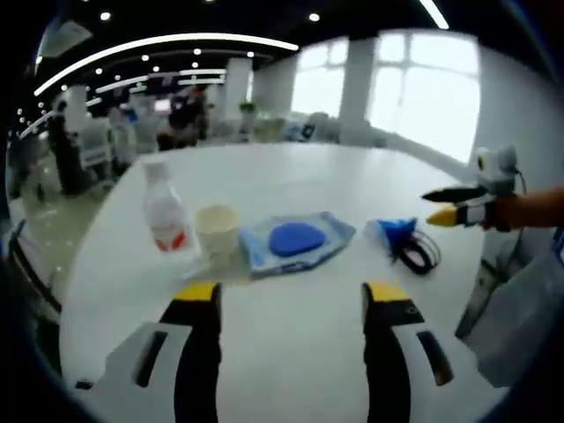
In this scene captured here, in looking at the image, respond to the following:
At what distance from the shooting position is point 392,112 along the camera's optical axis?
2.181m

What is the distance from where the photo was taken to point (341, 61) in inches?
107.39

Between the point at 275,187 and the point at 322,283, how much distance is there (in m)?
0.347

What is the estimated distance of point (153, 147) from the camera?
1.809 meters

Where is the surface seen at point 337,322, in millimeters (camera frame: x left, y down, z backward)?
(-65, 156, -210)

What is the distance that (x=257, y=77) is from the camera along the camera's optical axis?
5.318 metres

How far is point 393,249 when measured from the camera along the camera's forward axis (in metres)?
0.335

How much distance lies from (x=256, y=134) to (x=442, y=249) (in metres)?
3.184

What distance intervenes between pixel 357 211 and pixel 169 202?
17.32 inches

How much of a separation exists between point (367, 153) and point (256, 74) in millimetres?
6056

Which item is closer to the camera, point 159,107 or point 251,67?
point 159,107

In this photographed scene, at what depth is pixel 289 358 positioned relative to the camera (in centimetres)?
16.4

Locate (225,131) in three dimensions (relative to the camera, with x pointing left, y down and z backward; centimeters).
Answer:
(81.8, -96.3, -219.3)

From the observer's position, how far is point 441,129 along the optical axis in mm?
1612

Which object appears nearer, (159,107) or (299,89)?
(159,107)

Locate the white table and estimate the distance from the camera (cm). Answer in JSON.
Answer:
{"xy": [290, 326], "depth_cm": 20.3}

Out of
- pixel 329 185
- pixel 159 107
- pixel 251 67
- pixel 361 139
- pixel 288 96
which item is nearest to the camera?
pixel 329 185

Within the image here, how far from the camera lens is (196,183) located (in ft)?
1.732
